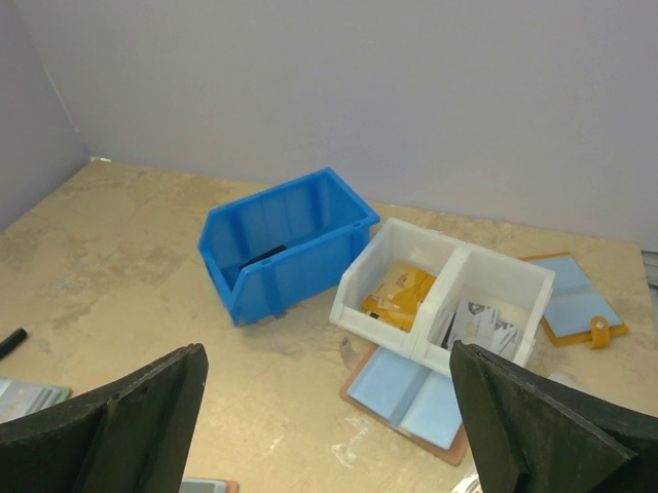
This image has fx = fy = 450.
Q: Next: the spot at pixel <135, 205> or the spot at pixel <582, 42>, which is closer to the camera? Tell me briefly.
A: Going with the spot at pixel <582, 42>.
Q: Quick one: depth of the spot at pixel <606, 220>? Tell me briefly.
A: Estimated at 70.1 centimetres.
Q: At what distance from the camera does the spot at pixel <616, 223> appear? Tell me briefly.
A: Looks like 69.9 centimetres.
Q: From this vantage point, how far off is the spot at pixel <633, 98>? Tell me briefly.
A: About 57.6 centimetres from the camera.
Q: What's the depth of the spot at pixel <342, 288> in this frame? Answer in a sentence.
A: It's roughly 59.3 centimetres from the lens.
